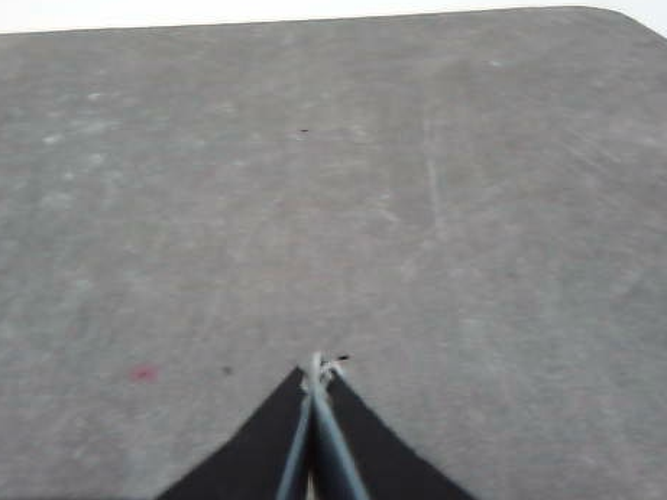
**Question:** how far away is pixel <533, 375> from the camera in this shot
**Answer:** about 28.7 cm

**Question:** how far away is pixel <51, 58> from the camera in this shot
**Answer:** about 63.0 cm

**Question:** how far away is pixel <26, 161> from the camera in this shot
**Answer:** about 45.3 cm

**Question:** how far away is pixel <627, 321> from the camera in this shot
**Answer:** about 31.4 cm

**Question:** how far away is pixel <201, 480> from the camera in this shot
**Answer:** about 8.4 cm

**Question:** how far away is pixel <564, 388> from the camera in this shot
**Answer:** about 28.0 cm

